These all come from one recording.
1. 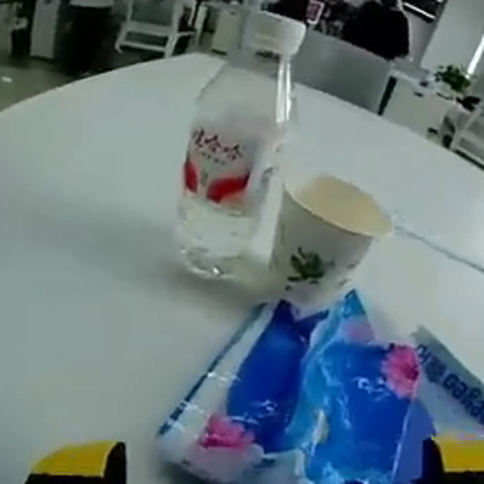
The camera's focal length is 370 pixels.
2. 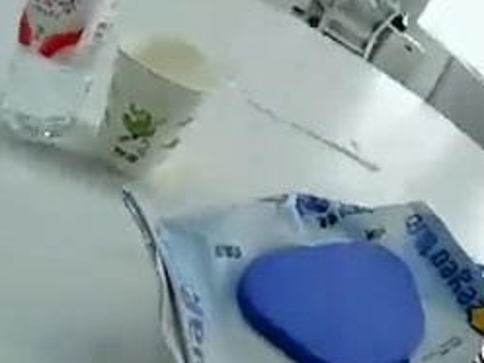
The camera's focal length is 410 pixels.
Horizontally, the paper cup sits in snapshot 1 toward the right.
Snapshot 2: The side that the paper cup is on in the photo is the left.
